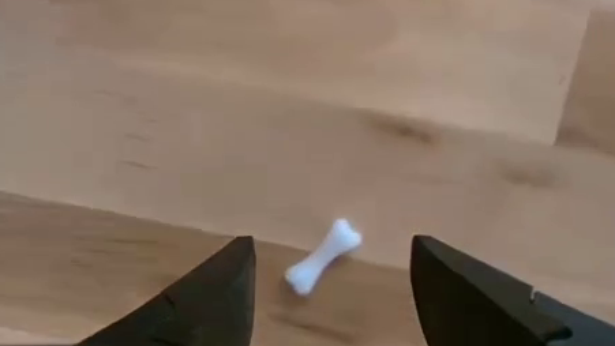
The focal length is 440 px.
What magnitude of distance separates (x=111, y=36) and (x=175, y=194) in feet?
0.16

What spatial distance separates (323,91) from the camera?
12.5cm

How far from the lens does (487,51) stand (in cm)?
12.3

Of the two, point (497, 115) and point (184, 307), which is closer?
point (184, 307)

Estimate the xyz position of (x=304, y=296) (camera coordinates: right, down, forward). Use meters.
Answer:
(-0.001, 0.038, 0.134)

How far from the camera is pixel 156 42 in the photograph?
0.12 m

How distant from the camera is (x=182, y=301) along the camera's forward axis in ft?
0.23

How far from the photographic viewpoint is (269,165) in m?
0.13

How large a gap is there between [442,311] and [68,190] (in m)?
0.11

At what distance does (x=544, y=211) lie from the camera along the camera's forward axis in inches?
5.12

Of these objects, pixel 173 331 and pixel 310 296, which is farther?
pixel 310 296

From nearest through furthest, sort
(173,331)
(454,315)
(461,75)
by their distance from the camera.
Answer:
(173,331) → (454,315) → (461,75)

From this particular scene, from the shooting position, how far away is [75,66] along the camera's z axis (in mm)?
124

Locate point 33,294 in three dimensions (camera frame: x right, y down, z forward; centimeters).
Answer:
(-8.6, 3.8, 13.5)

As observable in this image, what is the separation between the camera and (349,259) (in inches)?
5.22

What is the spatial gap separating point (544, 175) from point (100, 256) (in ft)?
0.44

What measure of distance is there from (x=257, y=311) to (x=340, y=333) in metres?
0.03
